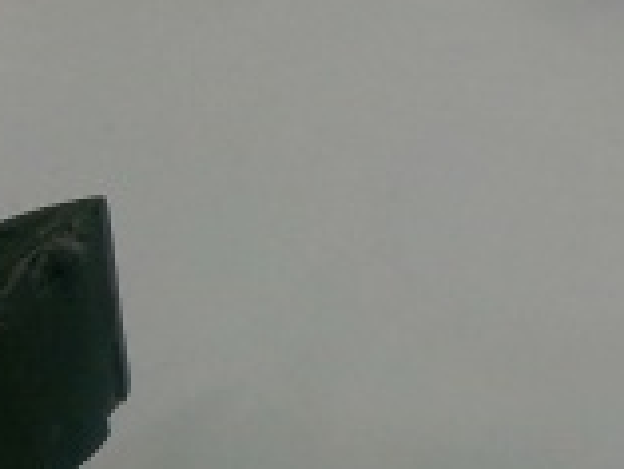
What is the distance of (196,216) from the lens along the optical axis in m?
0.218

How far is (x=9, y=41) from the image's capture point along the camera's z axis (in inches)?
10.71

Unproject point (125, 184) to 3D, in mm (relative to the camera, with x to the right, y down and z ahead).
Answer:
(-45, -13, 227)

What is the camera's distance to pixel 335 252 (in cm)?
20.8

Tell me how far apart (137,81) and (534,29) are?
0.415 ft

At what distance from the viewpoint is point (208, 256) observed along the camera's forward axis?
20.8 cm

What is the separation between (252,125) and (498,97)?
0.238 ft

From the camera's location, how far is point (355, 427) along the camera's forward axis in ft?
0.572

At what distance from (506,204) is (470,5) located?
0.326 feet

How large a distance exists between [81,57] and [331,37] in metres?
0.074

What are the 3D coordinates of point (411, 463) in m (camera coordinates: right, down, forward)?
(0.020, 0.044, 0.168)

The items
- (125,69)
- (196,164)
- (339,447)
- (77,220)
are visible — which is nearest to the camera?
(77,220)

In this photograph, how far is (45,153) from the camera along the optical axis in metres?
0.235

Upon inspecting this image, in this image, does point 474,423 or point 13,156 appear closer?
point 474,423

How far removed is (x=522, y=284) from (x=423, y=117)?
67 mm

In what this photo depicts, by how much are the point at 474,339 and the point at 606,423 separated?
0.034 metres

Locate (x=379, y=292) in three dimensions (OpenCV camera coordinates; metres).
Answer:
(0.016, 0.013, 0.199)

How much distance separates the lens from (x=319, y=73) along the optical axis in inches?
10.27

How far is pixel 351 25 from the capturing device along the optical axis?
0.279m

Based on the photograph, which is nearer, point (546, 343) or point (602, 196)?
point (546, 343)

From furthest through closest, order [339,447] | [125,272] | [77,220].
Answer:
[125,272] → [339,447] → [77,220]

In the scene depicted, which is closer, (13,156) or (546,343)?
(546,343)

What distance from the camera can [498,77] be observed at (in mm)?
258
